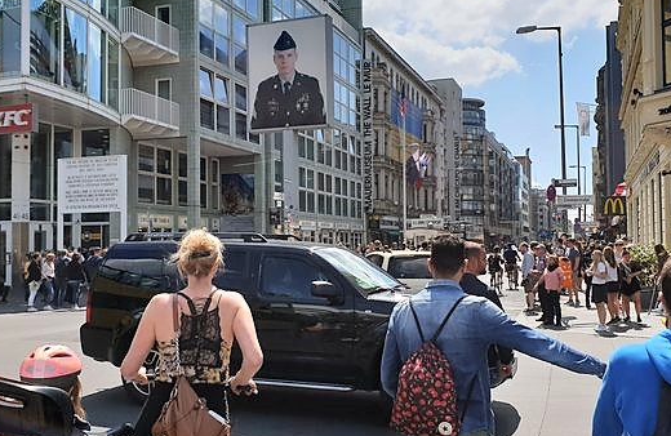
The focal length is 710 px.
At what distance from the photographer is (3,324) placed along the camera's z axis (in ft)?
54.3

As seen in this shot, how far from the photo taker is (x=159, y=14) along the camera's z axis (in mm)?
32169

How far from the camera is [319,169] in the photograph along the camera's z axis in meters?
50.3

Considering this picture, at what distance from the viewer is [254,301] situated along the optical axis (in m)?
7.61

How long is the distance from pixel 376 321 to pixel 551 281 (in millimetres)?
9236

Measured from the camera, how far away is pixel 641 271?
704 inches

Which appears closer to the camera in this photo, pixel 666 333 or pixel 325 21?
pixel 666 333

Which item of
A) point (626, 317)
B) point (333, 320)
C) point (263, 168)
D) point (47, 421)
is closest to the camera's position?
point (47, 421)

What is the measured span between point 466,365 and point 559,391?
236 inches

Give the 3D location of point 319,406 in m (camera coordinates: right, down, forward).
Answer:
(-0.18, 2.11, 7.90)

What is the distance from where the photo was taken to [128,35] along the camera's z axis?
29.3 m

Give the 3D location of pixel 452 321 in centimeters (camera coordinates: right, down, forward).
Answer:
(53, 47, 319)

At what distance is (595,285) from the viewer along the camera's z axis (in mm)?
14393

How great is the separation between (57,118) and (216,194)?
11.8m

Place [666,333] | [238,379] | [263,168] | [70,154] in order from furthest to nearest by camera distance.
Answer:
1. [263,168]
2. [70,154]
3. [238,379]
4. [666,333]

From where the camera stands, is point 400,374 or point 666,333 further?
point 400,374

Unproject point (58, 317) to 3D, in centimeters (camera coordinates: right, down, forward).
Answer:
(-717, 259, 1827)

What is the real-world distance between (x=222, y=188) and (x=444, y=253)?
118 ft

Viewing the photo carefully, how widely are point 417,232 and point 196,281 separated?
42.2m

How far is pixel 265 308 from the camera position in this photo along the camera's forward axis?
754 cm

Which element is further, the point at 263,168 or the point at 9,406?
the point at 263,168

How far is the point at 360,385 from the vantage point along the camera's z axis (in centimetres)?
715

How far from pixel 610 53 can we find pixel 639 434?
47.9 m
